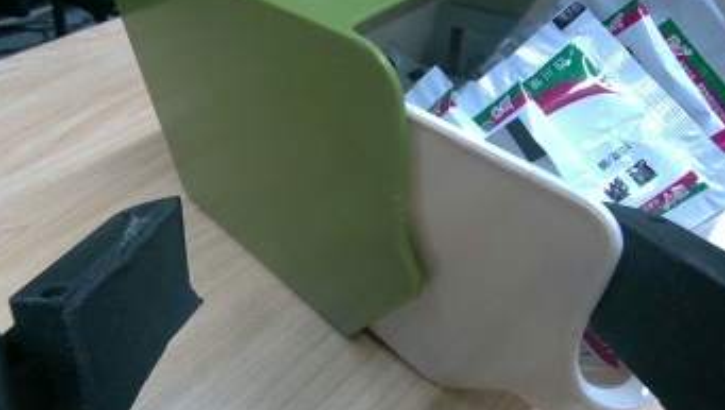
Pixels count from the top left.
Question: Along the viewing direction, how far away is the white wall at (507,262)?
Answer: 93 mm from the camera.

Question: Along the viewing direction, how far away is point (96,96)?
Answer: 303 mm from the camera.

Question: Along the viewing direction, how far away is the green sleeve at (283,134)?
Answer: 132 mm from the camera.

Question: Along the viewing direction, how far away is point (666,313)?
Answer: 71 mm from the camera.

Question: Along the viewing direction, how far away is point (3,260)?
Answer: 209 mm from the camera.

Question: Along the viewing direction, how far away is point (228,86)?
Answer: 141 mm from the camera.

